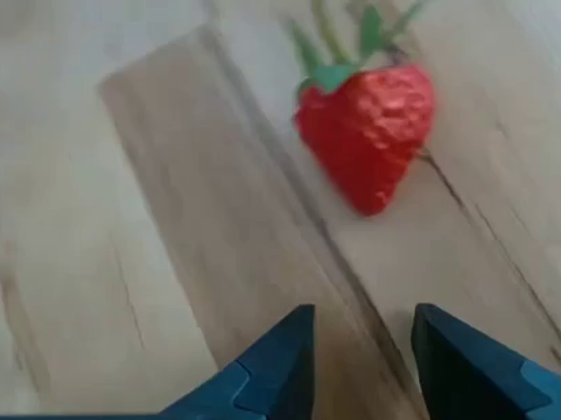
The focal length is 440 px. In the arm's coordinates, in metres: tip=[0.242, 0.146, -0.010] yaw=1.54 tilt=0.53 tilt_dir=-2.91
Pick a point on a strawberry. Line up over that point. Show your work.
Strawberry: at (367, 120)
Spot straight below the gripper: (374, 322)
Gap right in the picture: about 0.001 m
Gap up in the picture: about 0.046 m
Picture right, in the arm's axes = (cos(yaw), sin(yaw)) = (cos(1.54), sin(1.54)) = (0.031, 1.000)
Picture up, in the arm's axes = (-sin(yaw), cos(yaw)) = (-1.000, 0.031)
Move = gap right * picture right + gap up * picture up = 0.001 * (0.031, 1.000) + 0.046 * (-1.000, 0.031) = (-0.046, 0.002) m
New position = tip + move = (0.242, 0.146) + (-0.046, 0.002) = (0.196, 0.148) m
Length of the move = sqrt((-0.046)^2 + 0.002^2) = 0.046 m
Lined up already (within 0.02 m)? 0.046 >= 0.02, so no
